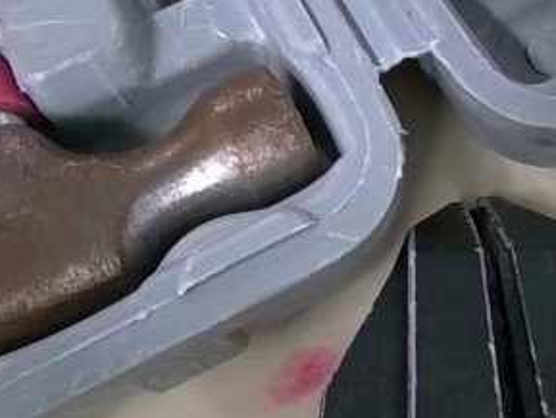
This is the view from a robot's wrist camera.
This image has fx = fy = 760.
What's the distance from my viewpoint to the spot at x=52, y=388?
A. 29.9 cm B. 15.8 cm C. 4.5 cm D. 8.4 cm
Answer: D
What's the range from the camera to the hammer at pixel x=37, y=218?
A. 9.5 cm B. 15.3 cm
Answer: A
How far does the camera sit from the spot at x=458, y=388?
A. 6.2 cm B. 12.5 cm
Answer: A
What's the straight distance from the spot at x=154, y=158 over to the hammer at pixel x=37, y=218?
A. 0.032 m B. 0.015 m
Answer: B
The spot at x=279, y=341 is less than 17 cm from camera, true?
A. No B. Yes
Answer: B
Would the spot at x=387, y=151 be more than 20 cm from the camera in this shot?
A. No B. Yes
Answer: A
